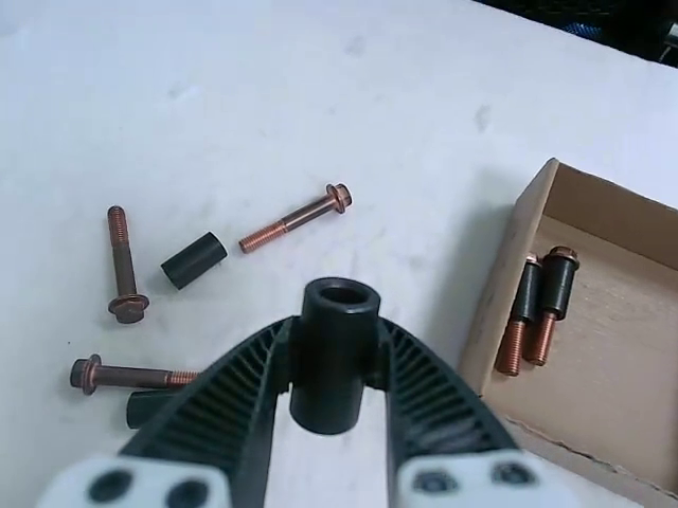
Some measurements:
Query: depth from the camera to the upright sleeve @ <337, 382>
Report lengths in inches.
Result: 5.0 inches
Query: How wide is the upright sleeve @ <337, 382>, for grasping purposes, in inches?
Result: 0.9 inches
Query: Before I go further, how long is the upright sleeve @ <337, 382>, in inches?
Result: 1.7 inches
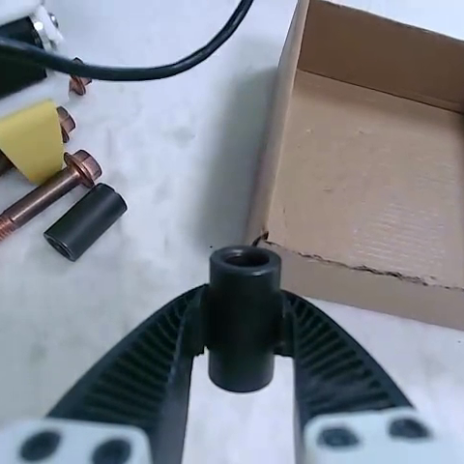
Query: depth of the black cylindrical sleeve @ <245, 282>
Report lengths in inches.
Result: 4.6 inches
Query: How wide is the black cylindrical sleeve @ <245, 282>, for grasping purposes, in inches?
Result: 0.9 inches
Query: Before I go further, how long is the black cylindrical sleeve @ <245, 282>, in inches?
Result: 1.7 inches
